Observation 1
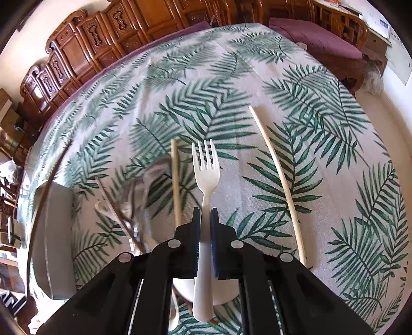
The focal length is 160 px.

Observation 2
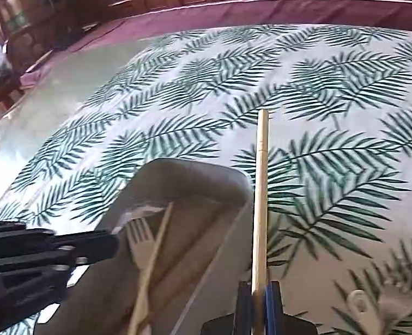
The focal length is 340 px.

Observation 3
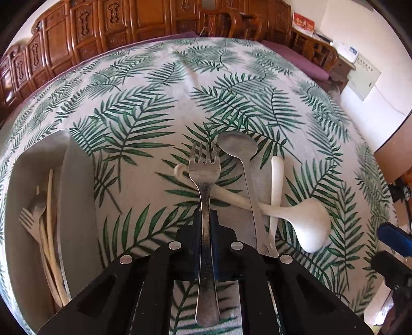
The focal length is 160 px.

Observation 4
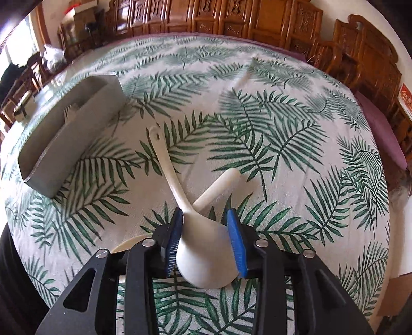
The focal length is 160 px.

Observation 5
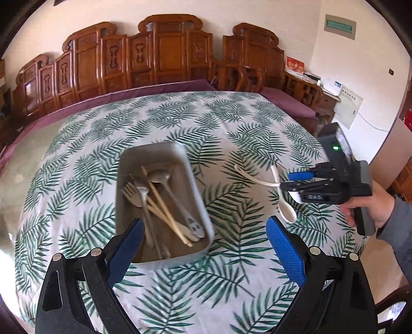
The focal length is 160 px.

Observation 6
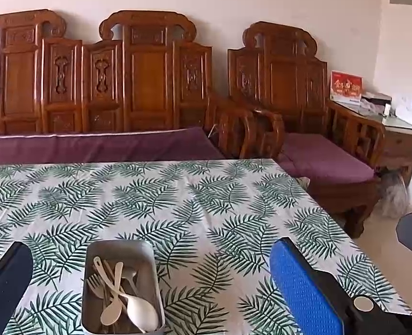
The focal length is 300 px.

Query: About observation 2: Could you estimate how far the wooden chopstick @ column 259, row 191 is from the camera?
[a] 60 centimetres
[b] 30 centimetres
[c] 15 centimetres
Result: [c] 15 centimetres
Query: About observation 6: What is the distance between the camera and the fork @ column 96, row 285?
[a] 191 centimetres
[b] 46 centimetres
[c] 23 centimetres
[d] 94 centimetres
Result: [b] 46 centimetres
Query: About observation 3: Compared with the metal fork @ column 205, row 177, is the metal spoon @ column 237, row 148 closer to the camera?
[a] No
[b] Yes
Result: [a] No
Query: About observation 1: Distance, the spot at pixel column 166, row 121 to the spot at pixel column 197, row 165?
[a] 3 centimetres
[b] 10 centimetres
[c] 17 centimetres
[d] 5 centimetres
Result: [b] 10 centimetres
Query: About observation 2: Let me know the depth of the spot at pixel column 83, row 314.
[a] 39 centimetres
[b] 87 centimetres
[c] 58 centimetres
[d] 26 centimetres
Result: [d] 26 centimetres
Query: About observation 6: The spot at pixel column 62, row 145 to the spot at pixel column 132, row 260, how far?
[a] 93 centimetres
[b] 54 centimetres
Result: [a] 93 centimetres
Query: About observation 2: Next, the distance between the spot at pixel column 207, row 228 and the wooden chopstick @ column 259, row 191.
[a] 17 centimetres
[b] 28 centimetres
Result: [a] 17 centimetres
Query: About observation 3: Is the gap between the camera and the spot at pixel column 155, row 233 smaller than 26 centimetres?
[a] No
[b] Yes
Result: [b] Yes
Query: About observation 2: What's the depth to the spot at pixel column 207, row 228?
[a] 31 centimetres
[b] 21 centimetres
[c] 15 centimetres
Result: [a] 31 centimetres
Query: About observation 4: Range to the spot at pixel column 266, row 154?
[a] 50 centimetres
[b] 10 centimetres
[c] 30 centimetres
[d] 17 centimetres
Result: [d] 17 centimetres
